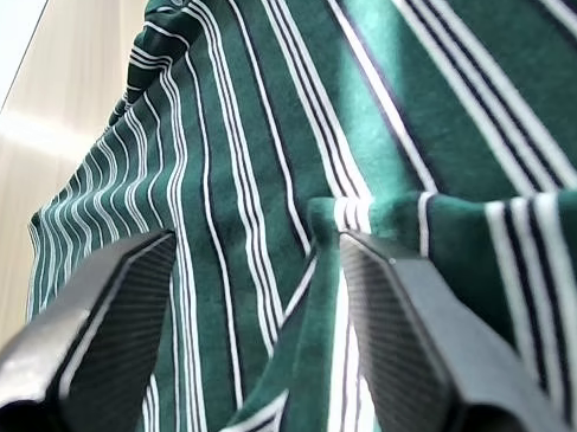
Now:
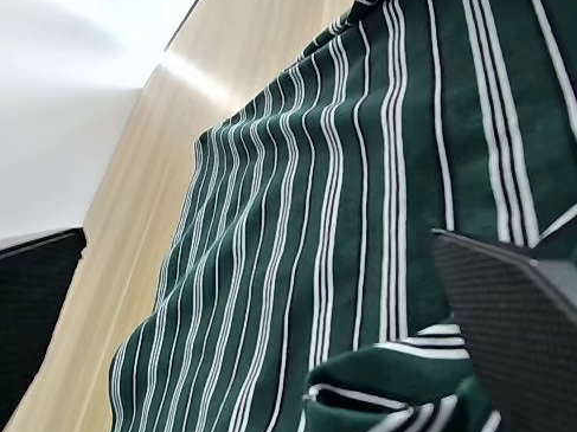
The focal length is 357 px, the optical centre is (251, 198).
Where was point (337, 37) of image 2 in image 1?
[131, 107]
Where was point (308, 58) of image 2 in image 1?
[112, 129]
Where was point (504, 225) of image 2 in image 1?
[261, 308]
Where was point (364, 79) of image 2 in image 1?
[159, 154]
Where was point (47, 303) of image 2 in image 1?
on the gripper
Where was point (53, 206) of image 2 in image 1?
out of view
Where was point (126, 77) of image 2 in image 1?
out of view
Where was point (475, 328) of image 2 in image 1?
on the gripper
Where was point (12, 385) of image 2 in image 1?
on the gripper
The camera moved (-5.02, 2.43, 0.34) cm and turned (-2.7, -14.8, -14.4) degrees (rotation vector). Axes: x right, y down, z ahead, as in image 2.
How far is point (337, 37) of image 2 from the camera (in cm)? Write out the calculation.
Match in image 1: (131, 107)
Lens distortion: small
Without the rotation = (131, 107) rotated by (2.7, 14.8, 14.4) degrees = (253, 78)
Shift in x = 253 - 337 = -84 px
Pixels from centre = 253 - 251 = 2 px
Depth = (focal length · move right - pixels from centre · move ahead) / shift = (357 · (-5.02) - 2 · 0.34) / (-84) = (-1792.14 - 0.68) / (-84) = -1792.82 / (-84) = 21.3 cm
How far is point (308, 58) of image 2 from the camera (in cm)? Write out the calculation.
Match in image 1: (112, 129)
Lens distortion: small
Without the rotation = (112, 129) rotated by (2.7, 14.8, 14.4) degrees = (231, 96)
Shift in x = 231 - 308 = -77 px
Pixels from centre = 231 - 251 = -20 px
Depth = (focal length · move right - pixels from centre · move ahead) / shift = (357 · (-5.02) - (-20) · 0.34) / (-77) = (-1792.14 - (-6.8)) / (-77) = -1785.34 / (-77) = 23.2 cm
